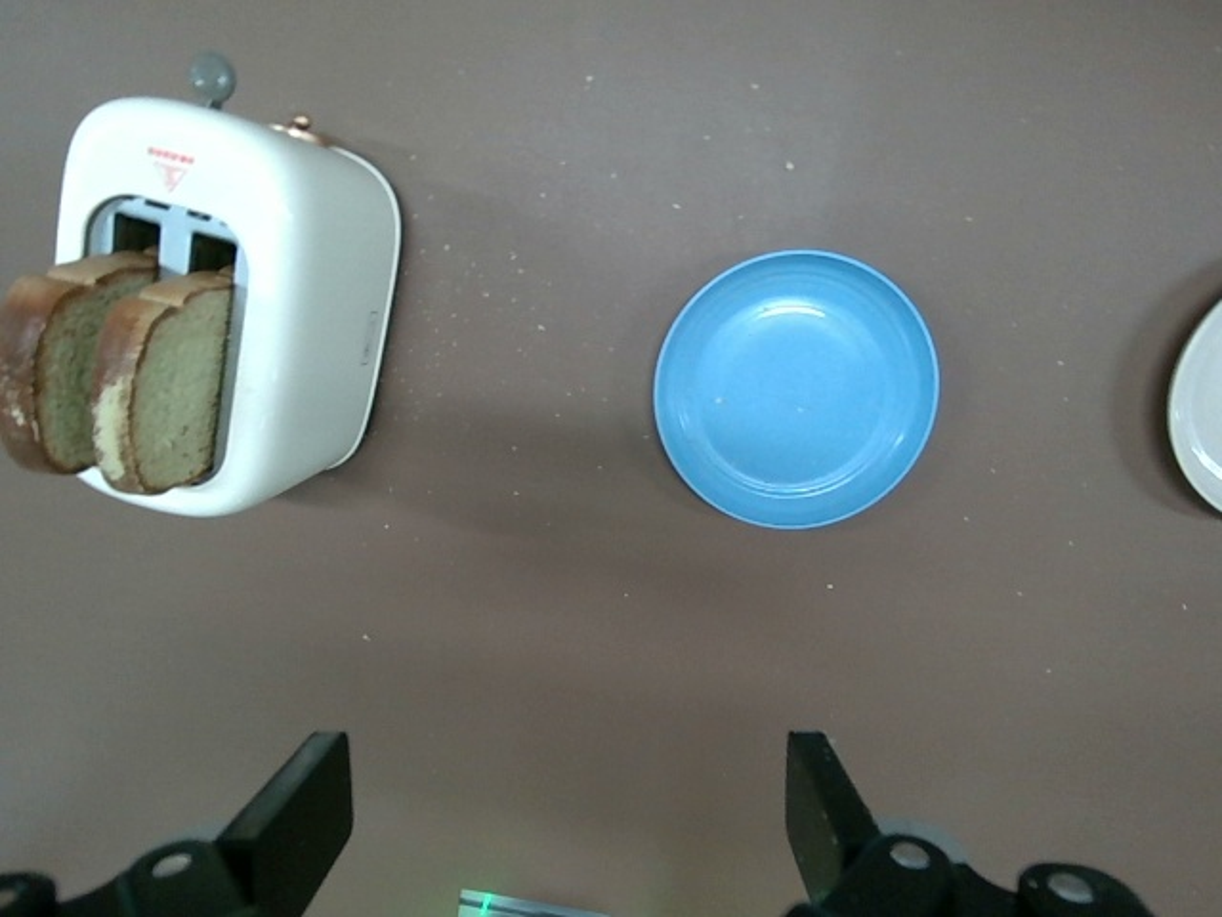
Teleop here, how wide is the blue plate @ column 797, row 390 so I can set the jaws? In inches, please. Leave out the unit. 7.9
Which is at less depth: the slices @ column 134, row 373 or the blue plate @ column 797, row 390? slices
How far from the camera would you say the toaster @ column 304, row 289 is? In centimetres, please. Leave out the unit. 40.4
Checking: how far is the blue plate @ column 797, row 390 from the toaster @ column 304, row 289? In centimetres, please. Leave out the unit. 33.3
